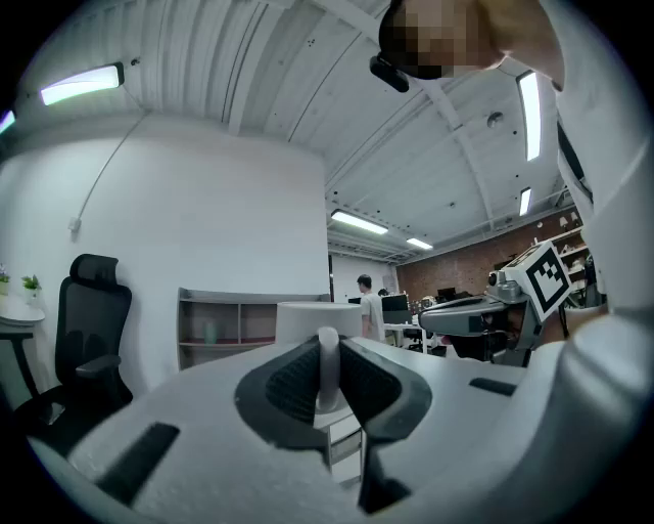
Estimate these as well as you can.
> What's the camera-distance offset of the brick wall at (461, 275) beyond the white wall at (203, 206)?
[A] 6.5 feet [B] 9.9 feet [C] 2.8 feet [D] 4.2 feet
B
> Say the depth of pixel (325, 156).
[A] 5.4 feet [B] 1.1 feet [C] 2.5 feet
A
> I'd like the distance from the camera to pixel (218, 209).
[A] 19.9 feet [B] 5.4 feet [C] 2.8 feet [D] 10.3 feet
C
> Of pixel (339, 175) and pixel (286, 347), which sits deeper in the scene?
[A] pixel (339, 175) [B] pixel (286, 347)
A
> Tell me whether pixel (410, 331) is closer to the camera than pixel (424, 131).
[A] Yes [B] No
B
